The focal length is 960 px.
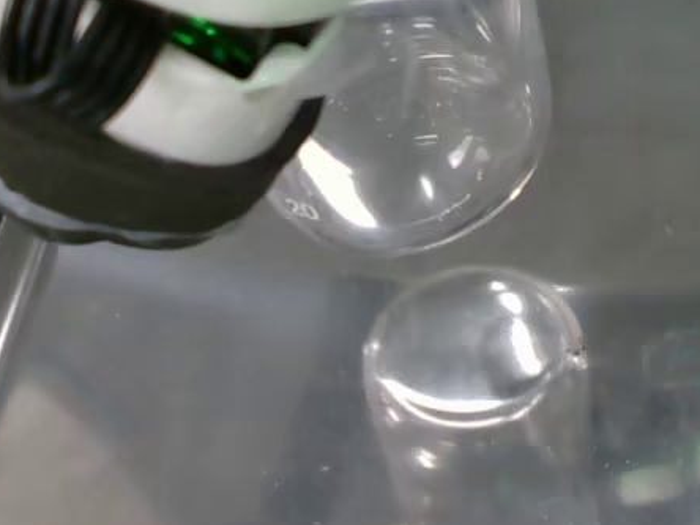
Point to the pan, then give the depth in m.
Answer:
[141,437], 0.186 m

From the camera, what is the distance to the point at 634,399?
0.17 m

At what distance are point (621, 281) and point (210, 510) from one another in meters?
0.09

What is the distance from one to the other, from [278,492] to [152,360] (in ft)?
0.14

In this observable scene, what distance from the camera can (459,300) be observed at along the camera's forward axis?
0.613ft

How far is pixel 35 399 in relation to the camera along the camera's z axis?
198mm

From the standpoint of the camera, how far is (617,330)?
17.4 centimetres

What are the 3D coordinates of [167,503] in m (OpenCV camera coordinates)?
(-0.033, 0.044, 0.176)

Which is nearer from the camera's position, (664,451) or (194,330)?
(664,451)

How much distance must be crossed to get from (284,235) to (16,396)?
6.5cm

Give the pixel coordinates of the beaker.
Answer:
[446,104]

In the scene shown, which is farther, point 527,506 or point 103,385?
point 103,385

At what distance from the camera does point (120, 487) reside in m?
0.18

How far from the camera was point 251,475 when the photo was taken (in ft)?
0.58

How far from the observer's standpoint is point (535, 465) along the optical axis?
0.16 meters

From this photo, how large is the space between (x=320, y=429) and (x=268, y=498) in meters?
0.02

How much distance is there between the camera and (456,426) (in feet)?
0.56

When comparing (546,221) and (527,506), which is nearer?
(527,506)

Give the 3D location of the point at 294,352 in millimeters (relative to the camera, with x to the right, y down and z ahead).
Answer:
(-11, 18, 191)
